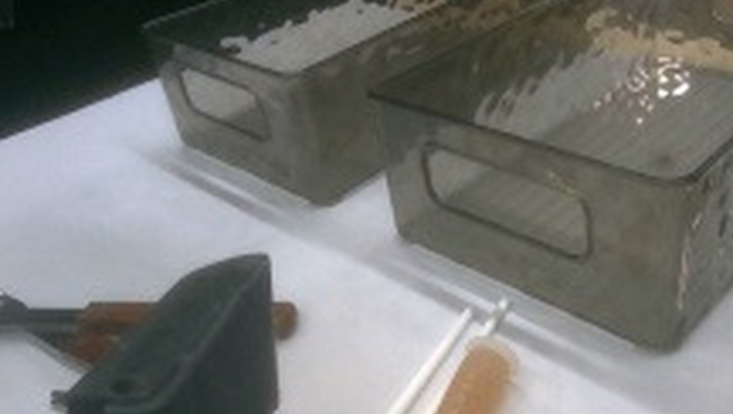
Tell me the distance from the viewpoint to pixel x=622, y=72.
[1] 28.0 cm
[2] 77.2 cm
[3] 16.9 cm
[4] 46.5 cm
4
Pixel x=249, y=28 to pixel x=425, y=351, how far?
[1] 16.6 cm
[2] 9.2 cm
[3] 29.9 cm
3
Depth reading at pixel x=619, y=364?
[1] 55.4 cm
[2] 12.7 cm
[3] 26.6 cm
3
